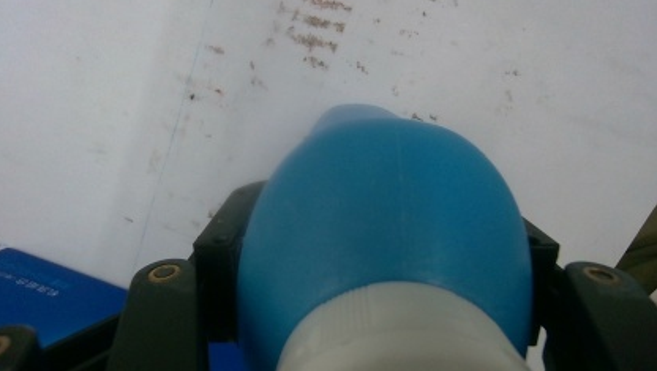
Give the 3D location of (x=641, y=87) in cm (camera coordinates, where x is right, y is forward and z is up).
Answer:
(17.8, 19.5, 5.6)

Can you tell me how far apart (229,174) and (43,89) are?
0.406 feet

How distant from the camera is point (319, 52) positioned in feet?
0.643

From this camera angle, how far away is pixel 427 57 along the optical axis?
19.5 cm

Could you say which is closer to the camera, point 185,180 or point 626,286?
point 626,286

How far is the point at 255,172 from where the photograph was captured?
0.696 ft

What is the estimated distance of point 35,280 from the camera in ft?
0.687

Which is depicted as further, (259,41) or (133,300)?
(259,41)

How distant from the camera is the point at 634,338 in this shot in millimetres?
55

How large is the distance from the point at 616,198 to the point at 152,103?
287 mm

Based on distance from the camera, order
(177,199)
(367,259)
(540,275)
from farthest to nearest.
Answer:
(177,199) → (540,275) → (367,259)

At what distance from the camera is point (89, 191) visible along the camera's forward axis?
218 mm

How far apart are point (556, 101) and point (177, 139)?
226 mm

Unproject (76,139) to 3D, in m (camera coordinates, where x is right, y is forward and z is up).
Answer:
(-0.157, 0.211, 0.029)

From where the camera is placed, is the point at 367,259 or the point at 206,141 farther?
the point at 206,141

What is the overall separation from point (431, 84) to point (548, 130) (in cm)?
7.5

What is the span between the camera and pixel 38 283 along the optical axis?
0.683 ft

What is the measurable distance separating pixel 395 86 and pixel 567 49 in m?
0.097

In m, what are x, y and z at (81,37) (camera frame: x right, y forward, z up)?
(-0.145, 0.198, 0.087)

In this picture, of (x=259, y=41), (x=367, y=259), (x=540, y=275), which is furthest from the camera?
(x=259, y=41)

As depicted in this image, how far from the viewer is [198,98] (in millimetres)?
204

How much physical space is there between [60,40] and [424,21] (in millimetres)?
211

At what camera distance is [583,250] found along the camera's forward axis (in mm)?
216
